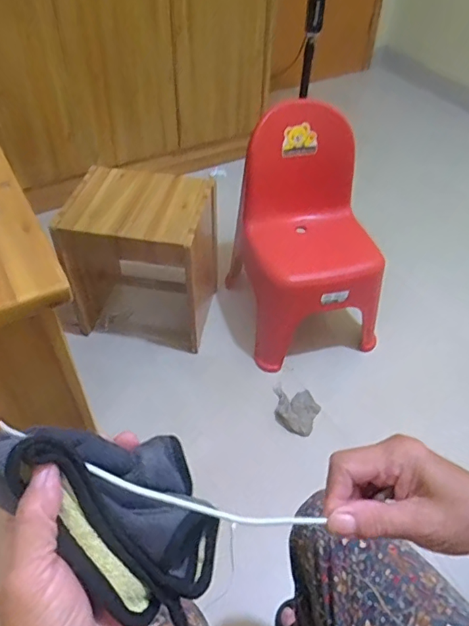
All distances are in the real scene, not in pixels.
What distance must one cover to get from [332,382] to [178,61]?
47.38 inches

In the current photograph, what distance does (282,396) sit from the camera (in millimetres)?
1294

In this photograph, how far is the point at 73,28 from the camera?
4.956 ft

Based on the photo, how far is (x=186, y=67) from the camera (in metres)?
1.717

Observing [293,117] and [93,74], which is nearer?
[293,117]

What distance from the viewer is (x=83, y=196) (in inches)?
47.26

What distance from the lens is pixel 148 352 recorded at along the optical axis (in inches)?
54.81

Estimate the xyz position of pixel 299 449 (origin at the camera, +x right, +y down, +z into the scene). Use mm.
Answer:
(162, 340, 1221)

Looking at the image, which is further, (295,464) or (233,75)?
(233,75)

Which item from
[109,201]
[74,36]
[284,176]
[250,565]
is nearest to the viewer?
[250,565]

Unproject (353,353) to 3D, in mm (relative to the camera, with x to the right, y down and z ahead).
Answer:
(345, 117, 1432)

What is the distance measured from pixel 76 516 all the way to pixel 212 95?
180.8 cm

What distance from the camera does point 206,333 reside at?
1.402 meters

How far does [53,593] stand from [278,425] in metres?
1.034

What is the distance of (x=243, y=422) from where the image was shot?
1279 millimetres

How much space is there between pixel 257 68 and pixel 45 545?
75.92 inches

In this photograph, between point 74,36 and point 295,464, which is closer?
point 295,464

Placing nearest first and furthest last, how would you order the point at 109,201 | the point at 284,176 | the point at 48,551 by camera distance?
1. the point at 48,551
2. the point at 109,201
3. the point at 284,176

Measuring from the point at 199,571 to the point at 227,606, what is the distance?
32.75 inches

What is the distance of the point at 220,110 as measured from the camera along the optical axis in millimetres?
1877

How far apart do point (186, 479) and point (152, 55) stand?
166.5 centimetres

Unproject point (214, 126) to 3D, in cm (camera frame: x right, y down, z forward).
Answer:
(-7.7, -72.5, 190.9)

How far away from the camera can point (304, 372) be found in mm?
1354
